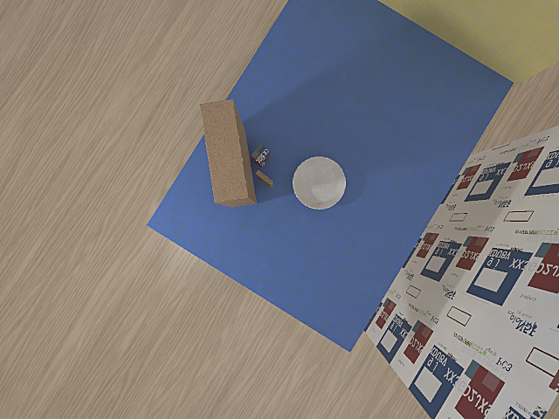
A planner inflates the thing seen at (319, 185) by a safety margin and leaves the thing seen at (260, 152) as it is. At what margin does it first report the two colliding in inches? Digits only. 3.0
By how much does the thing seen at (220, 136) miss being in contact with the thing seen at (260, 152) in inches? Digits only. 0.3
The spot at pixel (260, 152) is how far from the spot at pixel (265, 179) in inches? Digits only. 2.7
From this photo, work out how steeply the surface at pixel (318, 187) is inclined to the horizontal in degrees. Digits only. 0
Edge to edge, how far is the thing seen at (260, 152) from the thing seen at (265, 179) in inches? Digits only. 0.6
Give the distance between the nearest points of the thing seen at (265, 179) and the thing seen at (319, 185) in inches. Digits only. 1.9
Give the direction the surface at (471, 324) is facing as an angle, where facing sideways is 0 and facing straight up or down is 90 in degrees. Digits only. 0
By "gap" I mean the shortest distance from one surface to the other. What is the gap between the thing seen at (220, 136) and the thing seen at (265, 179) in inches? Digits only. 0.5
